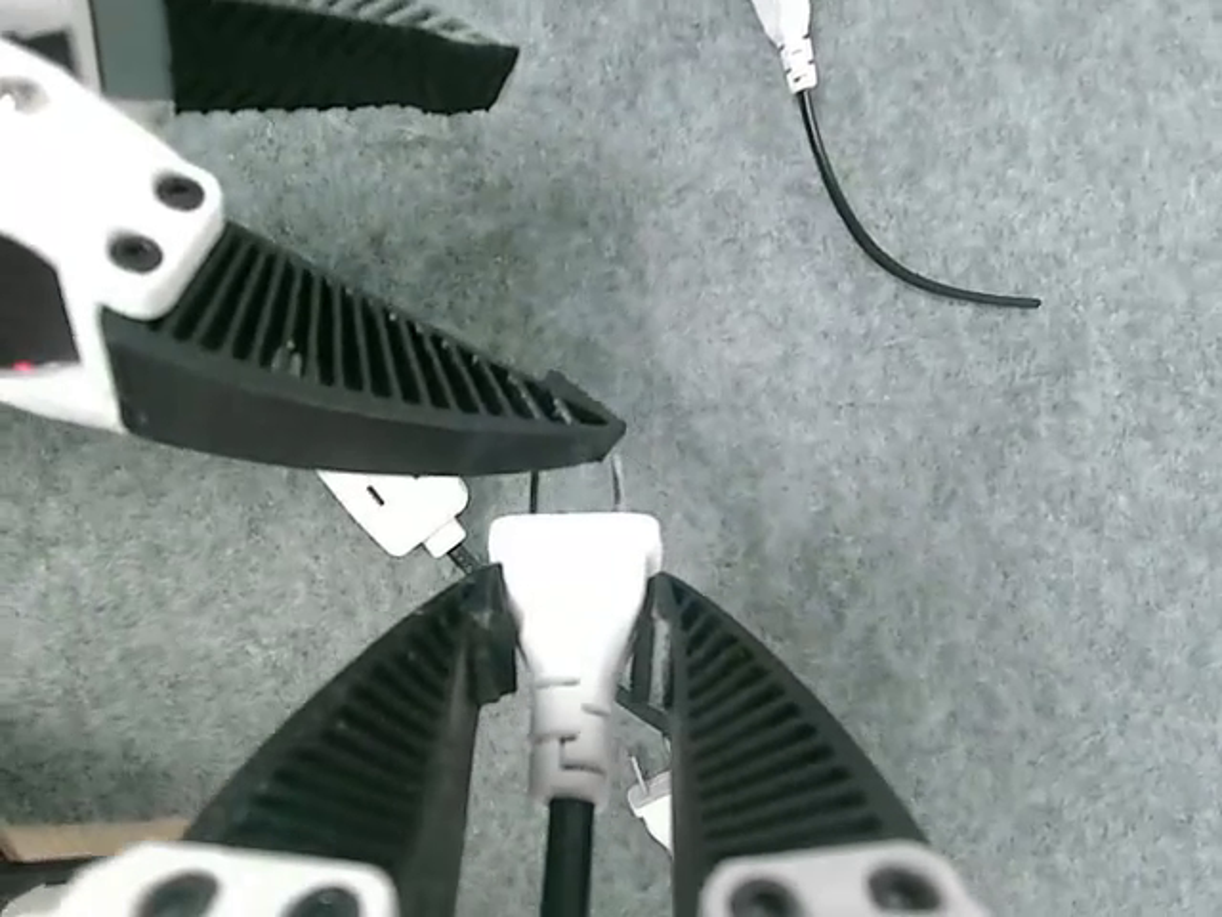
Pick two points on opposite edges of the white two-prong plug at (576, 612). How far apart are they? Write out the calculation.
Physical span ≈ 4.2 cm
Opposite edges: (576, 512), (576, 797)
Span in the image = 797 − 512 = 285 px
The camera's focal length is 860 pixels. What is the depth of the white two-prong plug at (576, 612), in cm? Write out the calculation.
Depth = focal length × physical span / span in the image = 860 × 4.2 / 285 = 12.7 cm
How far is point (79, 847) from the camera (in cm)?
25.8
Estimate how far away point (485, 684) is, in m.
0.12
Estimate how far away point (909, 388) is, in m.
0.31
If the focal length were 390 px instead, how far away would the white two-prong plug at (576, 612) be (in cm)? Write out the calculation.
Depth = focal length × physical span / span in the image = 390 × 4.2 / 285 = 5.7 cm
